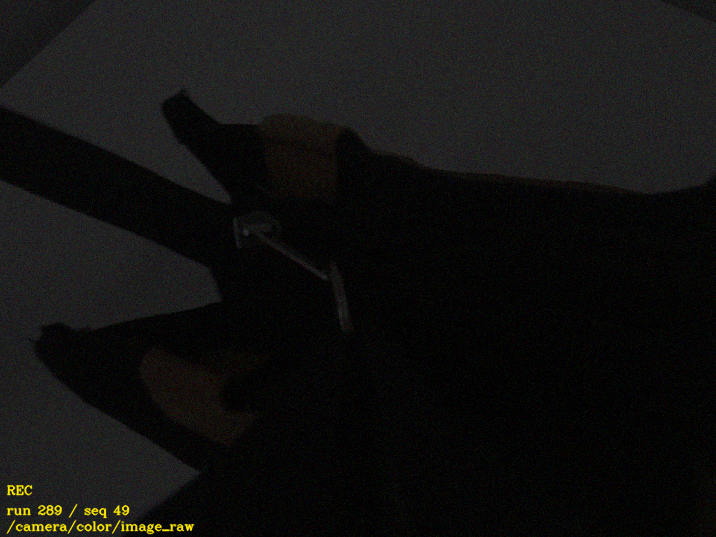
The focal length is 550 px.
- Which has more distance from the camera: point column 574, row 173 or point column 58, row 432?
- point column 58, row 432
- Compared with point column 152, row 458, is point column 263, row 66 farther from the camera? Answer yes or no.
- yes
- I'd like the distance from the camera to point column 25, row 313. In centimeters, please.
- 42.7 cm
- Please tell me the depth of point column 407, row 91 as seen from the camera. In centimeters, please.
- 38.4 cm
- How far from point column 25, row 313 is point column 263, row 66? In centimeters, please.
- 26.6 cm
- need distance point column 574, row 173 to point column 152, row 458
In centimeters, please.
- 31.4 cm
